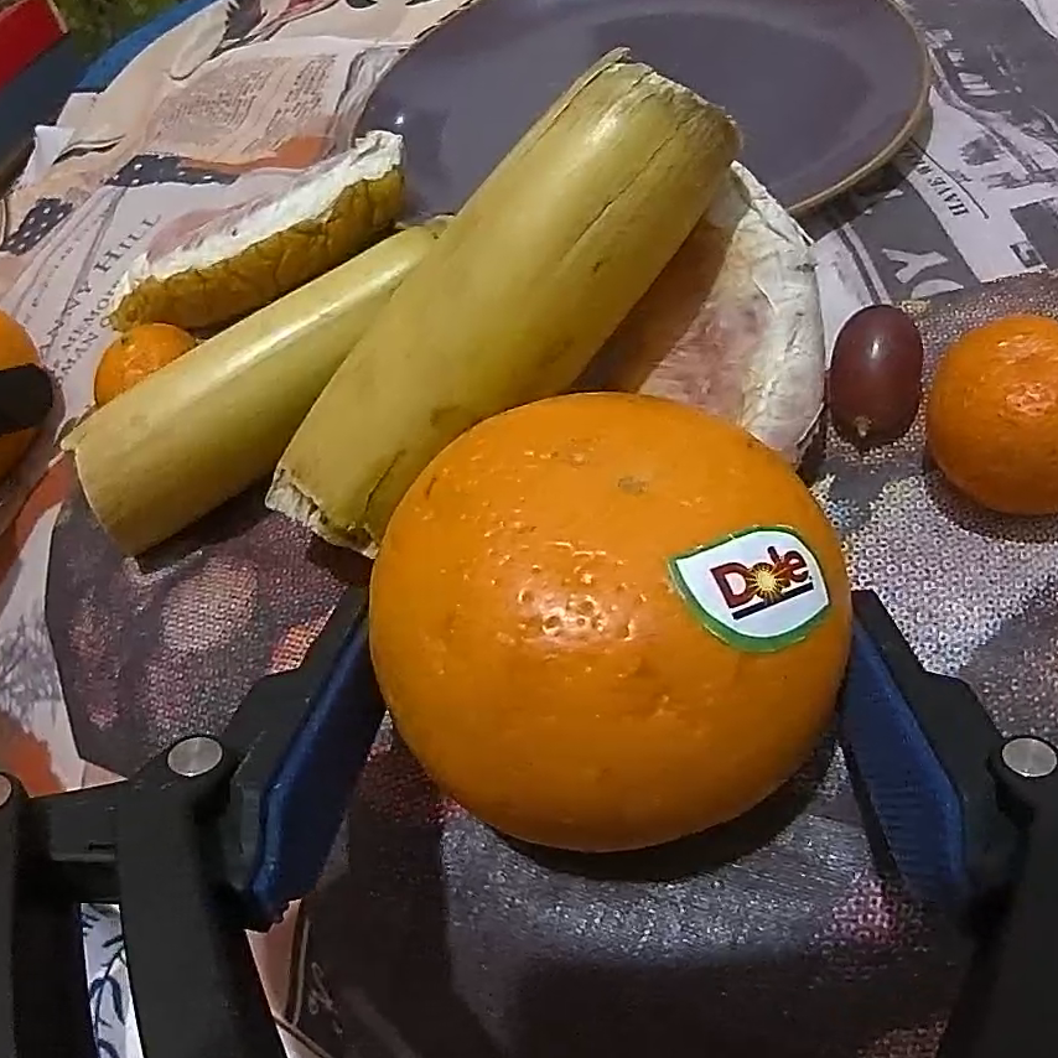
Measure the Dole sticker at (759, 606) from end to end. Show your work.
Real size ~ 1.4 cm
Endpoints: (731, 536), (776, 648)
Apparent size = sqrt((776 - 731)**2 + (648 - 536)**2) = 121 px
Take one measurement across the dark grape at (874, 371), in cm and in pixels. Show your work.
Real size ~ 3.0 cm
Endpoints: (868, 449), (881, 303)
Apparent size = sqrt((881 - 868)**2 + (449 - 303)**2) = 147 px
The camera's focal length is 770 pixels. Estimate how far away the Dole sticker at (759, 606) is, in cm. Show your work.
Distance = focal length * real size / apparent size = 770 * 1.4 / 121 = 8.9 cm
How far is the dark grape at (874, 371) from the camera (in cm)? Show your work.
Distance = focal length * real size / apparent size = 770 * 3.0 / 147 = 15.7 cm
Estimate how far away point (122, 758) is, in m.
0.12
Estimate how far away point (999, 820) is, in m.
0.06
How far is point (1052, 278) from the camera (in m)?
0.16
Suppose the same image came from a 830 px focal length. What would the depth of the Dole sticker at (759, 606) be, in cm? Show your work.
Distance = focal length * real size / apparent size = 830 * 1.4 / 121 = 9.6 cm
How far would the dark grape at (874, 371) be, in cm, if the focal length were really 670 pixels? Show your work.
Distance = focal length * real size / apparent size = 670 * 3.0 / 147 = 13.7 cm
